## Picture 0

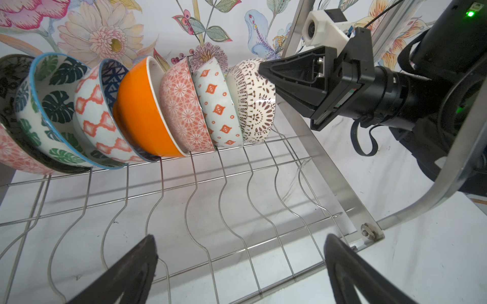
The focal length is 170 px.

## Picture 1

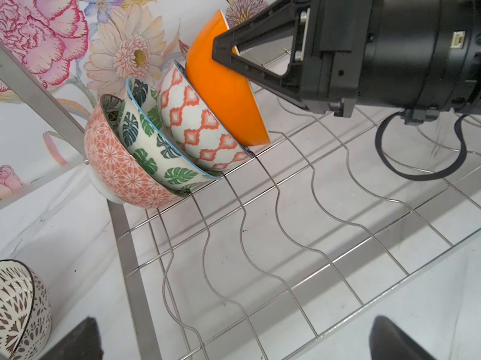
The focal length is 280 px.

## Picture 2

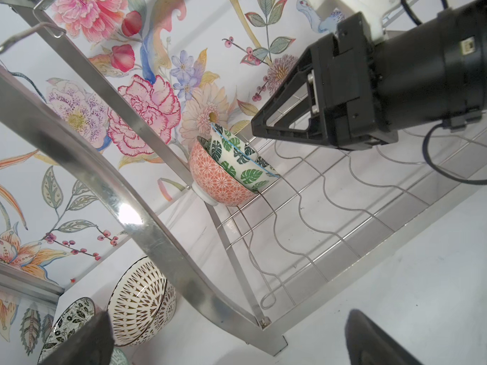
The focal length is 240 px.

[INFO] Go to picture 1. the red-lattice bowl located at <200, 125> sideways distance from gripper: left 27 mm
